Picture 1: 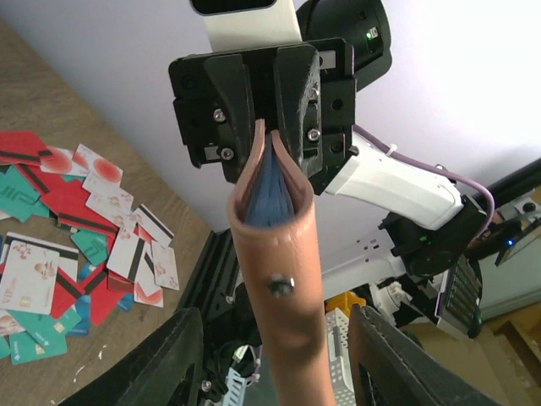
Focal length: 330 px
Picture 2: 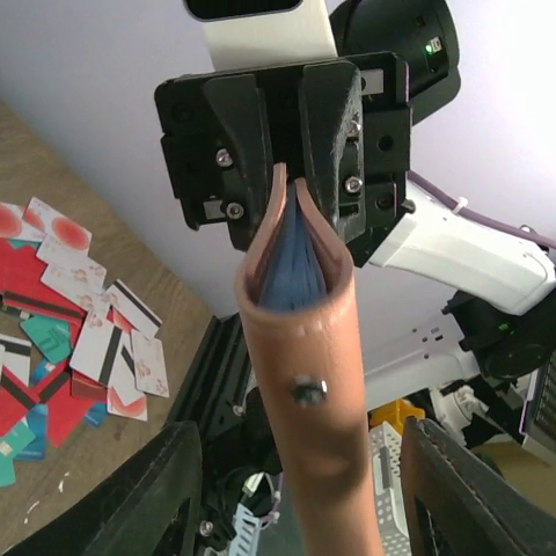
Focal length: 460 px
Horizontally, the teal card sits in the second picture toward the left.
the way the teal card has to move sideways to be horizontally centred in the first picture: right.
